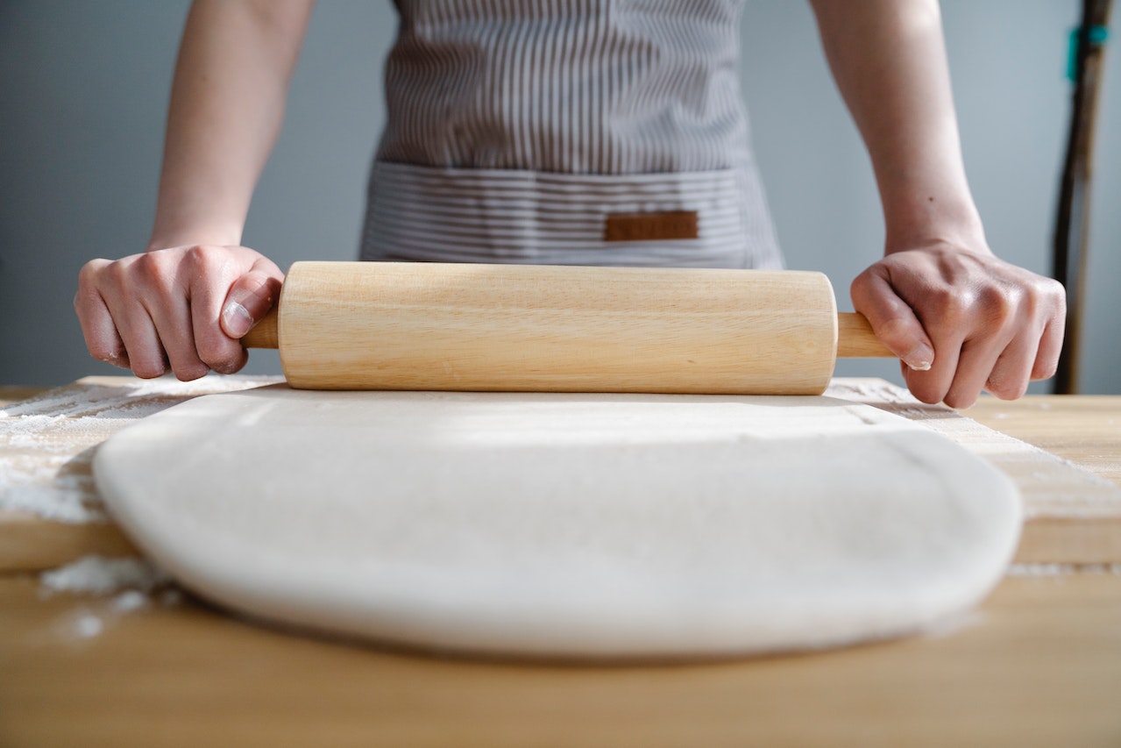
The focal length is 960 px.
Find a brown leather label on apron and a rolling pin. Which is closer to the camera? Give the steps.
Brown leather label on apron: at (650, 225), depth ≈ 61.0 cm
Rolling pin: at (556, 330), depth ≈ 45.2 cm
Depths: 45.2 < 61.0
Closer to the camera: rolling pin
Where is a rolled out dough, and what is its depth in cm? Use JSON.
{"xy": [565, 521], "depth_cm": 29.4}
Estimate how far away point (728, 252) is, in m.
0.640
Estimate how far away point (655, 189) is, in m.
0.609
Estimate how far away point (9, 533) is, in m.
0.309
